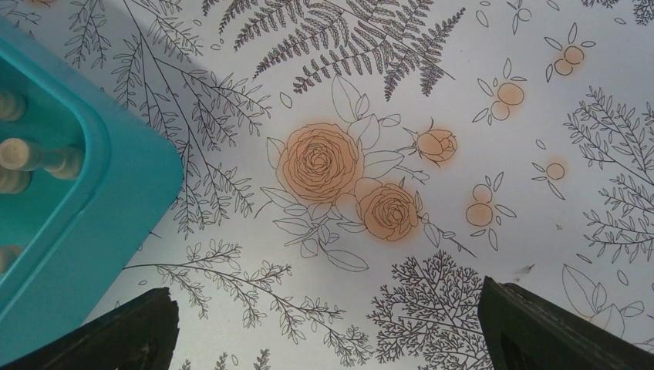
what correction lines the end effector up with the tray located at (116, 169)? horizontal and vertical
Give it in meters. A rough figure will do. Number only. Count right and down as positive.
-0.08, -0.03
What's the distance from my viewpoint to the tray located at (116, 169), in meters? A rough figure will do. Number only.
0.11
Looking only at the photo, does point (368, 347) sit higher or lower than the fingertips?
lower
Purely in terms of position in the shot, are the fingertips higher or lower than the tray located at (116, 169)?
lower
